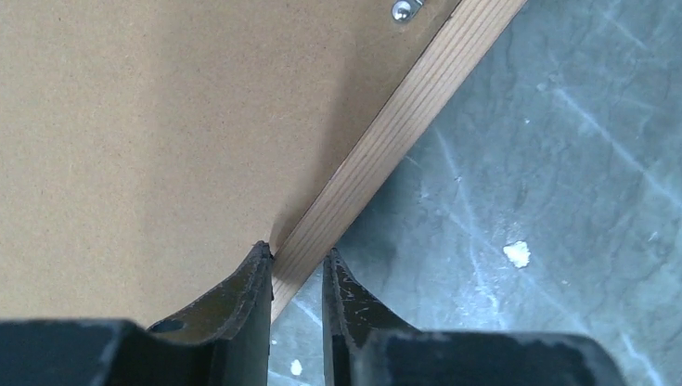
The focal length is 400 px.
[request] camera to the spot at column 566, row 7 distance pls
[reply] 5.1 in
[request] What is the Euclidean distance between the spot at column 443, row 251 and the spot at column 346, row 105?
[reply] 2.6 in
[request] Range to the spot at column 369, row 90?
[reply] 5.6 in
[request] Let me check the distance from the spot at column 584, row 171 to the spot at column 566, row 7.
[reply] 2.1 in
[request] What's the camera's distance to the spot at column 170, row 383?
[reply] 1.5 in
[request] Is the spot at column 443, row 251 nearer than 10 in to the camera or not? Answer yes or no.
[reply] Yes
